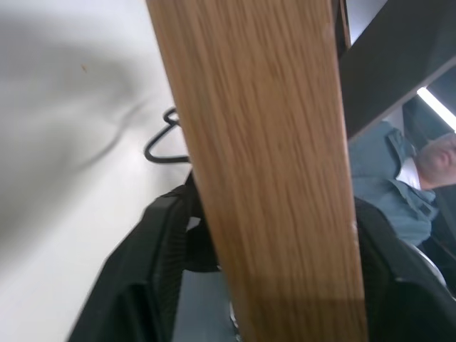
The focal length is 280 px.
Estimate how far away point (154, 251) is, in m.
0.069
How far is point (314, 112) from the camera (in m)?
0.062
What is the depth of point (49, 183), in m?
0.164
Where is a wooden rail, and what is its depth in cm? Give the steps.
Pixel: (271, 178)
Endpoints: (194, 178), (348, 160)
Size in pixels = sqrt((348 - 194)**2 + (178 - 160)**2) = 155 px
Real size ~ 3.6 cm
Depth = focal length * real size / size in pixels = 280 * 3.6 / 155 = 6.5 cm
